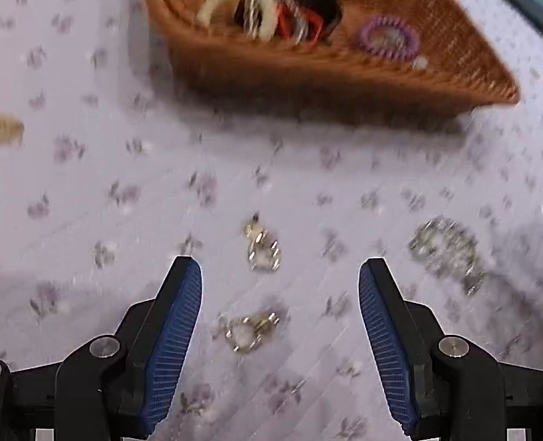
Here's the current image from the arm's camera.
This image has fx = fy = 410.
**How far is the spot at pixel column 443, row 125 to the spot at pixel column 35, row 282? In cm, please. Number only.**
30.9

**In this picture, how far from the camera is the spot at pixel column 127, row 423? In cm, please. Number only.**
6.8

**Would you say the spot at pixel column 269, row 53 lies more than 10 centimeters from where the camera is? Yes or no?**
Yes.

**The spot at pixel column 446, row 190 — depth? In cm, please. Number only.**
27.4

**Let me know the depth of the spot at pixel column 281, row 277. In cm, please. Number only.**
19.1

